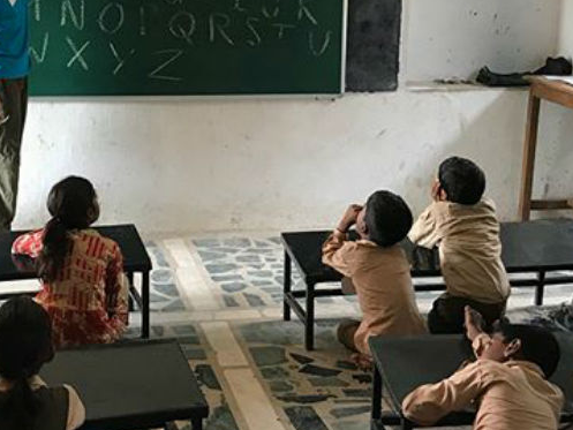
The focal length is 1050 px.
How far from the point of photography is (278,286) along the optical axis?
4.69m

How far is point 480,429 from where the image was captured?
2392 millimetres

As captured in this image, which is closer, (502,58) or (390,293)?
(390,293)

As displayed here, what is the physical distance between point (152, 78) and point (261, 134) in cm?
63

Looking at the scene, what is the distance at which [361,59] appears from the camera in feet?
17.8

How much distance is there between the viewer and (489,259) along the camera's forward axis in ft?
12.0

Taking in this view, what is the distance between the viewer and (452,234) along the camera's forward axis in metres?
3.67

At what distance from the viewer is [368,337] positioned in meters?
3.36

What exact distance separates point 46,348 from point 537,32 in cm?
425

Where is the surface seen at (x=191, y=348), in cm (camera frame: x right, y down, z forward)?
(-36, 50, 397)

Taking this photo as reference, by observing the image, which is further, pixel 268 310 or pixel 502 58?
pixel 502 58

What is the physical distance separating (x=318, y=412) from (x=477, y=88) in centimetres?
272

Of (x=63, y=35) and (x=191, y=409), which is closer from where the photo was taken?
(x=191, y=409)

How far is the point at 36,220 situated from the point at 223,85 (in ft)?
3.81

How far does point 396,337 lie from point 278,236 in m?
2.49

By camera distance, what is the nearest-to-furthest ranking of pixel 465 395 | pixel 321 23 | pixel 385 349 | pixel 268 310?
pixel 465 395
pixel 385 349
pixel 268 310
pixel 321 23

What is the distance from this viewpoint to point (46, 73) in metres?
5.07

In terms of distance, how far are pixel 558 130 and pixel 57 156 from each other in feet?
8.90

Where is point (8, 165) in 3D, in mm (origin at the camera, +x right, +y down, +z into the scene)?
(-1242, -221, 4660)

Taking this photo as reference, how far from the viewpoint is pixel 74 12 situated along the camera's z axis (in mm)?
5005

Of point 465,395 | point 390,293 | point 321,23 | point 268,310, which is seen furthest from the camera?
point 321,23

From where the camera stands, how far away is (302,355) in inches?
154

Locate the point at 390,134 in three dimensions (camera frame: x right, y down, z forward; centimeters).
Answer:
(55, -43, 557)
